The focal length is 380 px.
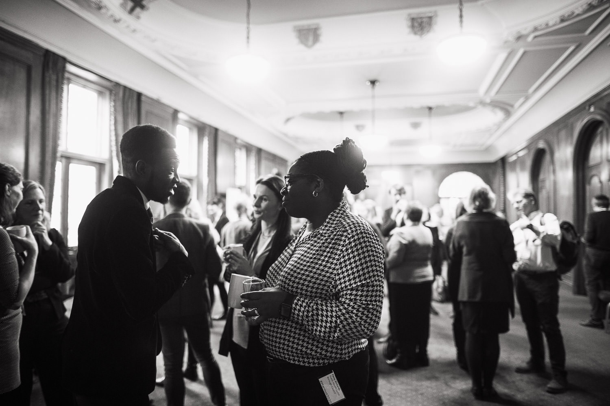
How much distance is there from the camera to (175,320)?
2455mm

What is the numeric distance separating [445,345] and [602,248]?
8.38 feet

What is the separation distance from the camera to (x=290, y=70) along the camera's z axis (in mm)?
6027

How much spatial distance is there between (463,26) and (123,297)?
5028mm

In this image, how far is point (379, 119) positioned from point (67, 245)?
26.1 feet

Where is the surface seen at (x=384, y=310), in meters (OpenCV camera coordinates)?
(1.20, 1.61, 5.67)

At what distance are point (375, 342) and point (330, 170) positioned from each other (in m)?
3.51

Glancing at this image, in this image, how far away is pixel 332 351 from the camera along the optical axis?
126 centimetres

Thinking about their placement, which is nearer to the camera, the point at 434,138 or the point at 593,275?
the point at 593,275

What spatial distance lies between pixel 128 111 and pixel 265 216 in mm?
3772

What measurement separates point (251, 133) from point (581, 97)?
6.73 metres

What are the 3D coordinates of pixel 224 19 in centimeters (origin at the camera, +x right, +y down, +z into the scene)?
(-102, -233, 480)

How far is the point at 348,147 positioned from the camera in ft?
4.42

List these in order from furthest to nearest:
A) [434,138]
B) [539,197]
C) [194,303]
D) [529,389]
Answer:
[434,138] > [539,197] > [529,389] > [194,303]

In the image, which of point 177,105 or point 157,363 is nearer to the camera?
point 157,363

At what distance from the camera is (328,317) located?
1155 millimetres

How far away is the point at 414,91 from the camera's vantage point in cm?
726

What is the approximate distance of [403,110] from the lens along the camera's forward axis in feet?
31.0

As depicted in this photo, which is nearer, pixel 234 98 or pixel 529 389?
pixel 529 389

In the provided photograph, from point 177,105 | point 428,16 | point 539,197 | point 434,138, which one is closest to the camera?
point 428,16

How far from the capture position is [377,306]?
47.2 inches

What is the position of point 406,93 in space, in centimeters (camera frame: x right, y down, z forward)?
(198, -214, 742)

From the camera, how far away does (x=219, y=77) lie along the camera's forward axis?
6359 mm
